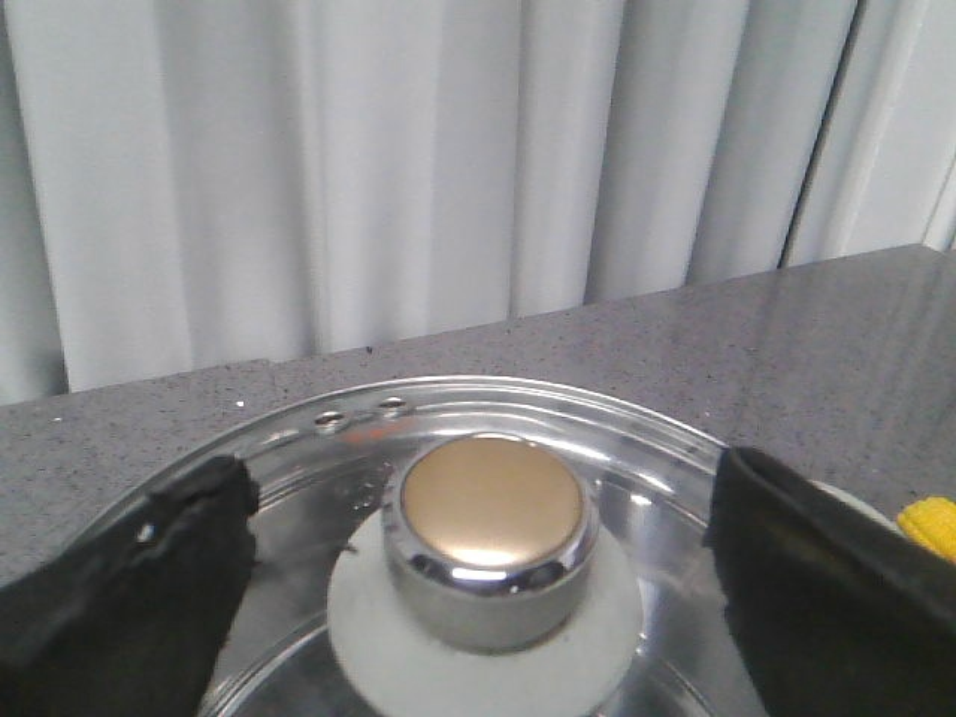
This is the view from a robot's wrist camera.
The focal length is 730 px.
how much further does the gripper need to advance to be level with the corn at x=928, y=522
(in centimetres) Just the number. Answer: 22.3
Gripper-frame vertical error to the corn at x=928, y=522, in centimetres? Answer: 15.5 down
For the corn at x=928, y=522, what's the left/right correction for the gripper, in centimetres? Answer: 23.4 to the right
